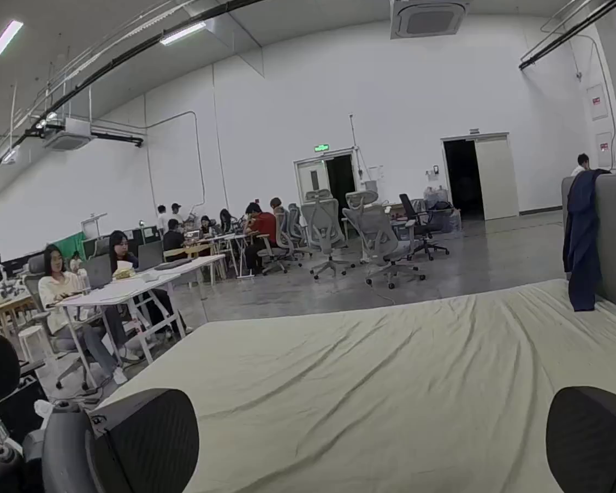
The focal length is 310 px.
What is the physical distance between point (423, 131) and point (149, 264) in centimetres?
636.8

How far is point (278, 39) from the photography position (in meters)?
6.89

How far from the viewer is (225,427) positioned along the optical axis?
0.77 meters

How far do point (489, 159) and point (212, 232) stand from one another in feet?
21.70

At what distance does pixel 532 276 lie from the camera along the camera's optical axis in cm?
251.4

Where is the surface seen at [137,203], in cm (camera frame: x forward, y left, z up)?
(893.8, 543.1, 129.4)

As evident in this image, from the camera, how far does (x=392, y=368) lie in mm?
906

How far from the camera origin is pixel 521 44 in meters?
5.41

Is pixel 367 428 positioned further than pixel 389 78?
No

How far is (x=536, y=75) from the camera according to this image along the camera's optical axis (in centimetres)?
548.5

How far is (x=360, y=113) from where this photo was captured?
22.600 ft

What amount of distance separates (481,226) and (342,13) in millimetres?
5925

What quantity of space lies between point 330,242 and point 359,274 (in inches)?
22.80

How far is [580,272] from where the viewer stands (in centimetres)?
88.4

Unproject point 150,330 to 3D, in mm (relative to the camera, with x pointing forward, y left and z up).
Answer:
(1727, 977, -499)

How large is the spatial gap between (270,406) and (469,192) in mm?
7436

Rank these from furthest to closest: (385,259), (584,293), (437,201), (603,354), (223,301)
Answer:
(437,201) → (223,301) → (385,259) → (584,293) → (603,354)

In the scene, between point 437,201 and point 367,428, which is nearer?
point 367,428

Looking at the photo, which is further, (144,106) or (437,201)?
(144,106)

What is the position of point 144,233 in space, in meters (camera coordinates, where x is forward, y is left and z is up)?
(8.339, 4.772, 0.338)

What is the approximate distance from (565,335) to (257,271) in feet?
16.36

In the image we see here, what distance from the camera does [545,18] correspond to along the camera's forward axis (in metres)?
5.00

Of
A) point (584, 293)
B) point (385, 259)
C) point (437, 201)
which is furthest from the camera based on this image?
point (437, 201)
